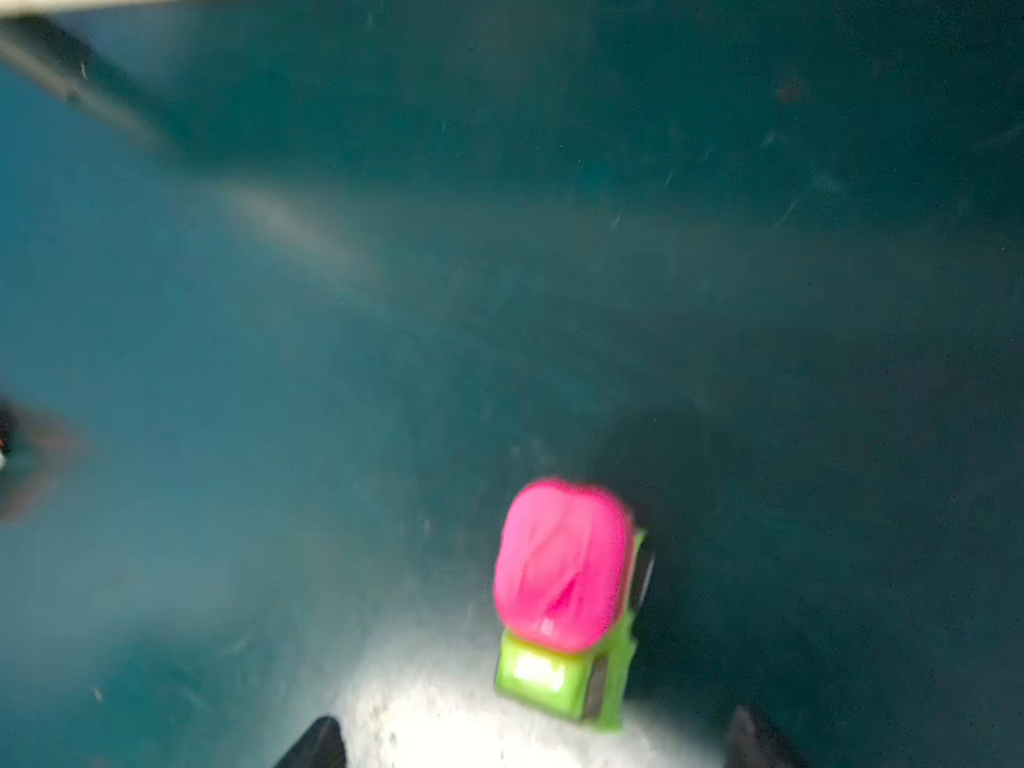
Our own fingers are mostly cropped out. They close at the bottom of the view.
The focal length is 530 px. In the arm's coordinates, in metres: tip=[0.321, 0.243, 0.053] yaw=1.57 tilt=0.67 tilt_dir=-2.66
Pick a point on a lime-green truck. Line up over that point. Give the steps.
Lime-green truck: pixel (568, 601)
Going straight down, the gripper lands at: (531, 720)
Error right in the picture ≈ 0.009 m
Error up in the picture ≈ 0.022 m
Picture right, in the arm's axes = (cos(yaw), sin(yaw)) = (cos(1.57), sin(1.57)) = (0.001, 1.000)
Picture up, in the arm's axes = (-sin(yaw), cos(yaw)) = (-1.000, 0.001)
Move = error right × picture right + error up × picture up = 0.009 × (0.001, 1.000) + 0.022 × (-1.000, 0.001) = (-0.022, 0.009) m
New position = tip + move = (0.321, 0.243) + (-0.022, 0.009) = (0.299, 0.252) m
Distance to move = √((-0.022)² + 0.009²) = 0.024 m
Lined up before the move (within 0.02 m)? 0.024 ≥ 0.02, so no
